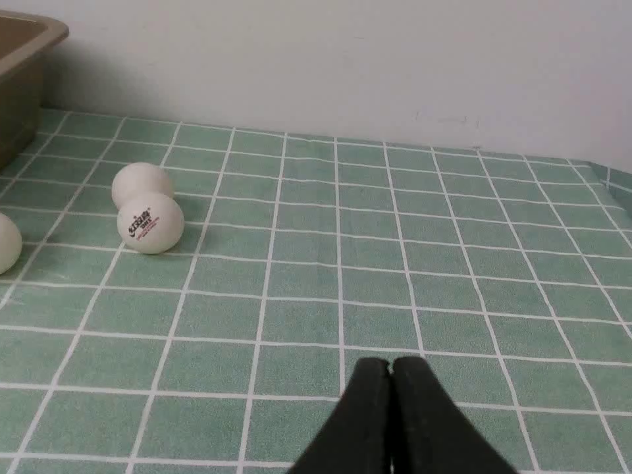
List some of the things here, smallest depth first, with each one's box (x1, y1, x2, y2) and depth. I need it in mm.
1. white ball: [117, 192, 184, 253]; 368 mm
2. white ball: [112, 163, 174, 209]; 406 mm

